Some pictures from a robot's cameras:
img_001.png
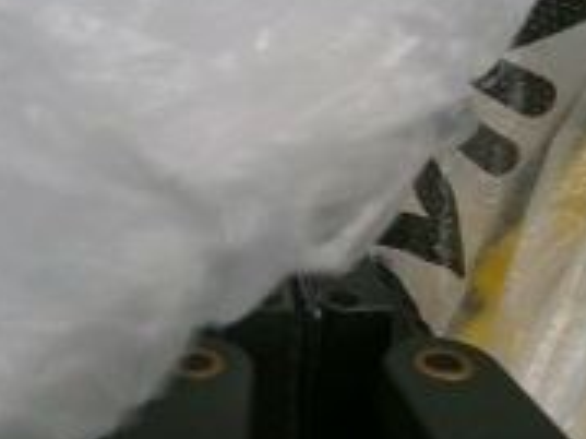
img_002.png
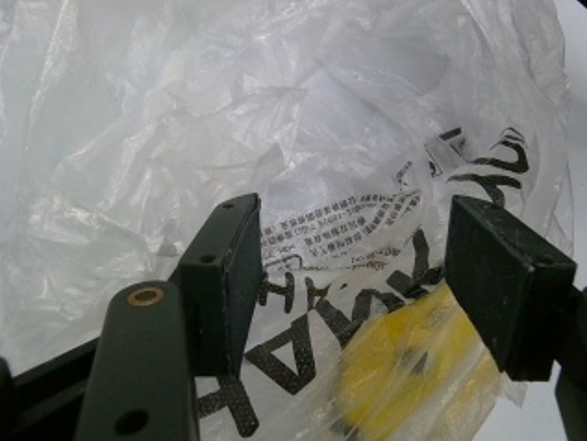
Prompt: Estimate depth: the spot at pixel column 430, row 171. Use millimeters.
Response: 203 mm.

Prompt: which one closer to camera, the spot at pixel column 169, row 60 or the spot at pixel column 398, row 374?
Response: The spot at pixel column 398, row 374.

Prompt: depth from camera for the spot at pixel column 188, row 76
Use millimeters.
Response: 188 mm.

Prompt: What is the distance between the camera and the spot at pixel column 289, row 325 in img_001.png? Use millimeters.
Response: 81 mm.

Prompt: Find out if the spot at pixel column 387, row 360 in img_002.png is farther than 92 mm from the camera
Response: Yes.

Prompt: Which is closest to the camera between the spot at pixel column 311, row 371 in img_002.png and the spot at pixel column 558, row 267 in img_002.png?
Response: The spot at pixel column 558, row 267 in img_002.png.

